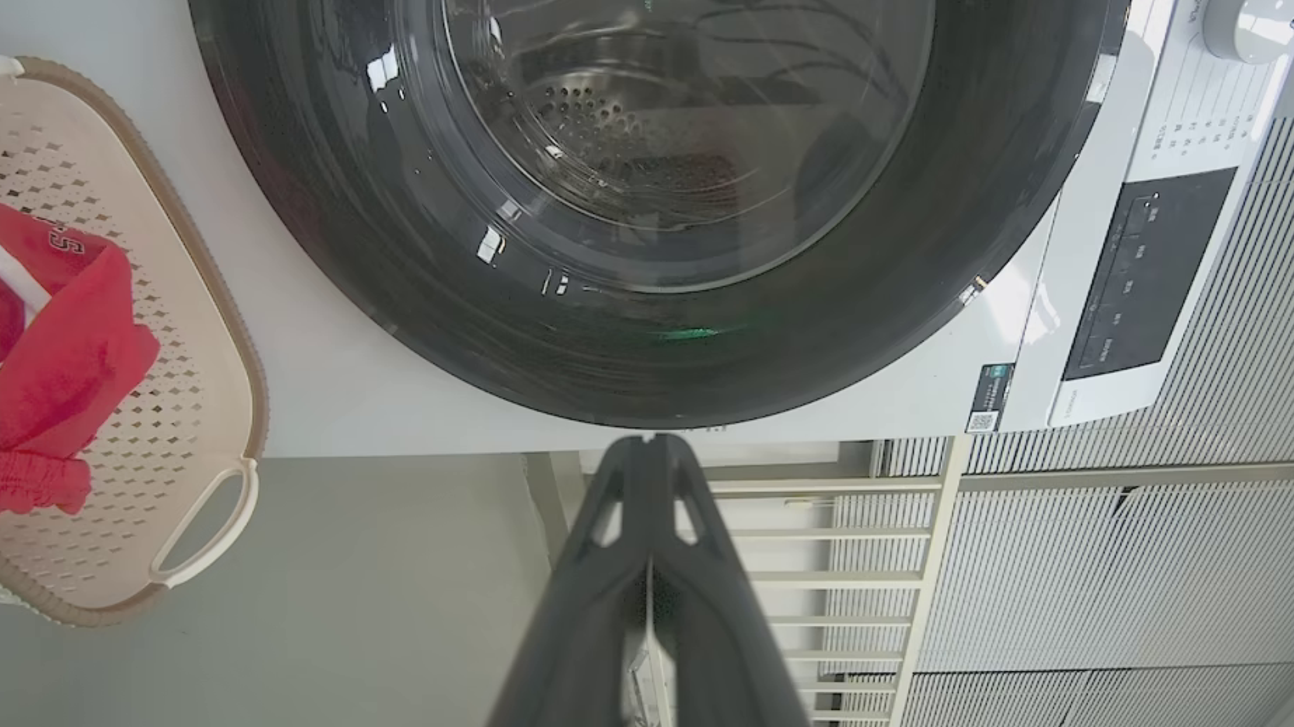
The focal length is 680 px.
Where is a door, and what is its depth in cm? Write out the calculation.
Position in the image: (310, 205)
Endpoints: (236, 140), (1081, 140)
Span in pixels = 1081 − 236 = 845 px
Real span ≈ 47.3 cm
Depth = focal length × real span ÷ span in pixels = 680 × 47.3 ÷ 845 = 38.1 cm
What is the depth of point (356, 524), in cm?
91.8
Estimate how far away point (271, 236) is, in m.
0.461
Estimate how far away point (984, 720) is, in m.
2.454
